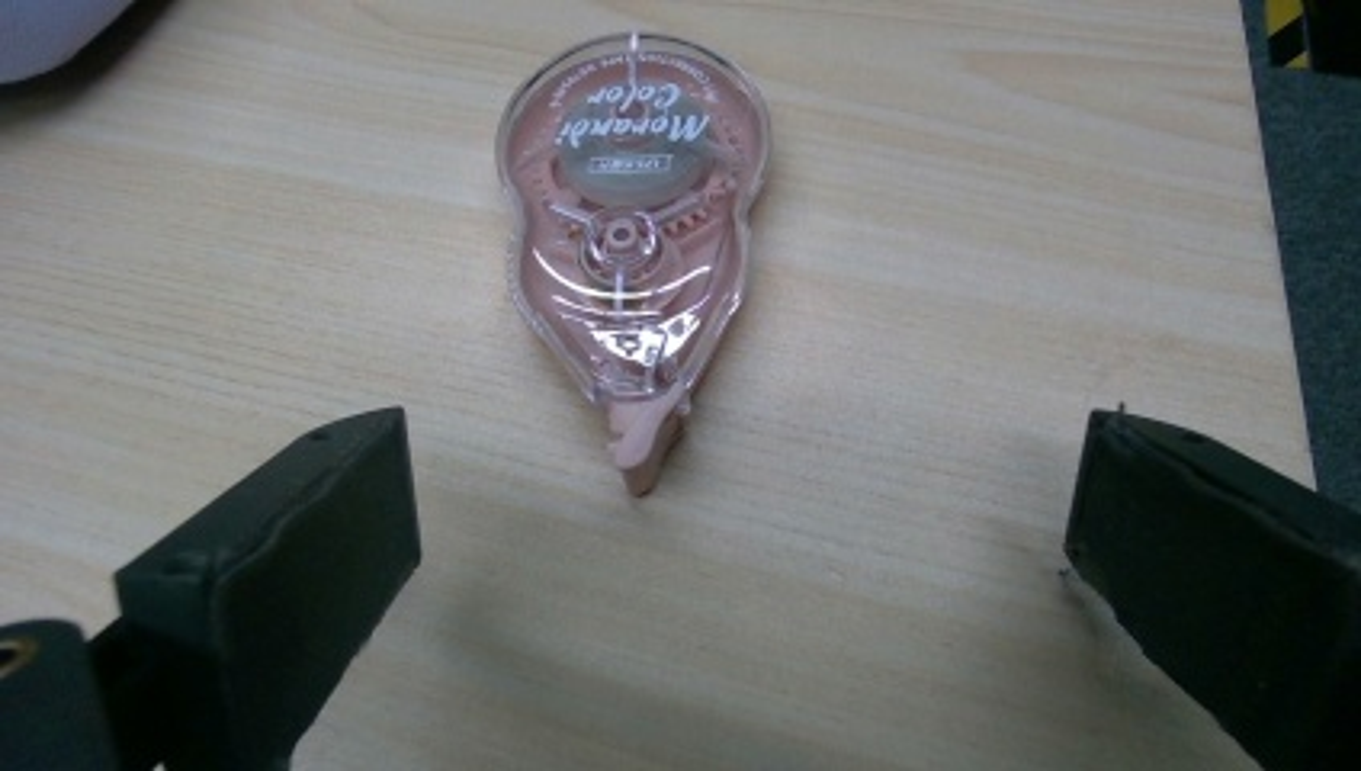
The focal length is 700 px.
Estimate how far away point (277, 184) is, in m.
0.148
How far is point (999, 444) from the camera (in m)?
0.111
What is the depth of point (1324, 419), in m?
0.656
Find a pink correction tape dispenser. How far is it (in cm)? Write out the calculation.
Location: (637, 123)
Edge pixels: (511, 265), (746, 265)
Size in the image = 746 - 511 = 235 px
True size ~ 4.0 cm
Depth = focal length * true size / size in the image = 700 * 4.0 / 235 = 11.9 cm
